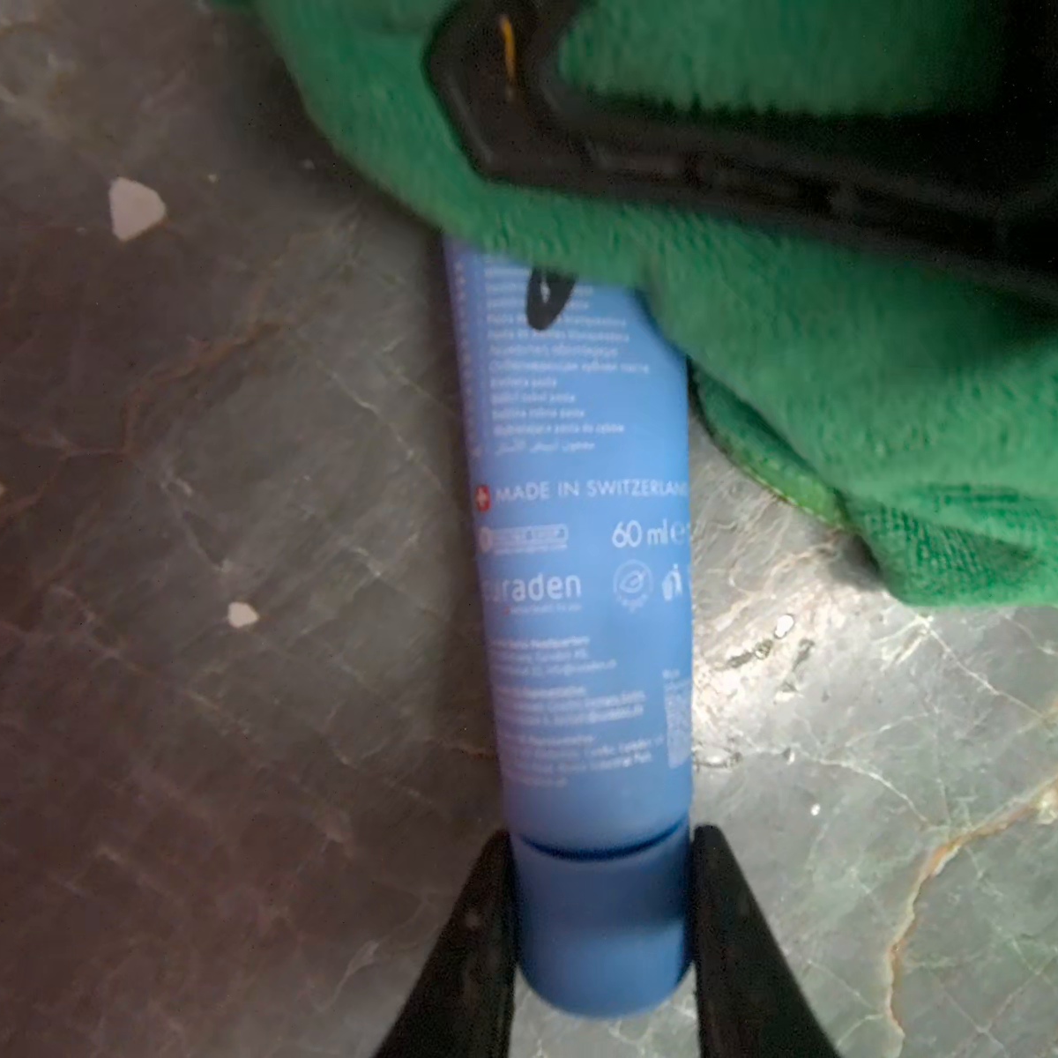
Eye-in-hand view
Query: For my lab report, what is the width of the small blue plastic toothpaste tube at (575, 391)? Use cm.
Result: 3.0 cm
Query: How far is the green cloth at (1016, 438) from me, looking through this camera? Use cm.
Result: 6.8 cm
Query: Work out how far the small blue plastic toothpaste tube at (575, 391) is from the camera's viewpoint. Use cm.
Result: 8.3 cm
